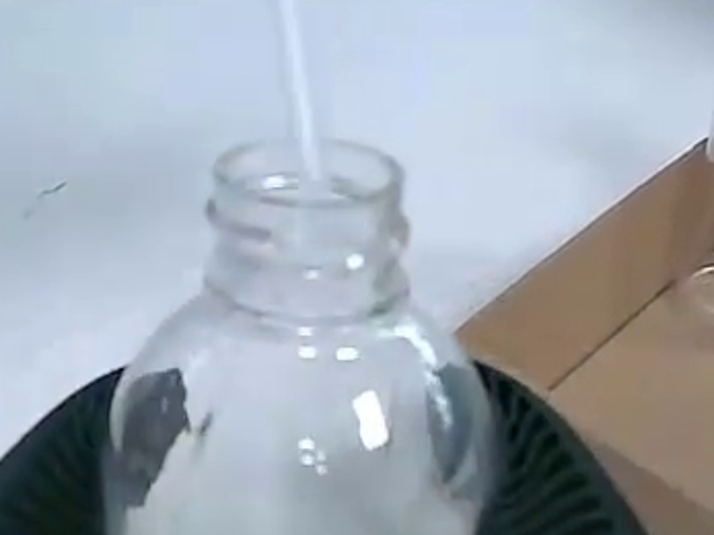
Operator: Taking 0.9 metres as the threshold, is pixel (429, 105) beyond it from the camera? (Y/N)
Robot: N
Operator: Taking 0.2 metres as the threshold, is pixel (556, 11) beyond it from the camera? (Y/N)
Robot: Y
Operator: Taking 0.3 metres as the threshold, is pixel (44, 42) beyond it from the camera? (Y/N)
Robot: Y
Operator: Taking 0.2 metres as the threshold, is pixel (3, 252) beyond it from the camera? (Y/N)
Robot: Y
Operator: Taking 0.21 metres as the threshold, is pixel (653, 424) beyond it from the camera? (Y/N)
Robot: Y
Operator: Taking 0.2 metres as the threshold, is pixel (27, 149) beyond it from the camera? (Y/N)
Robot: Y
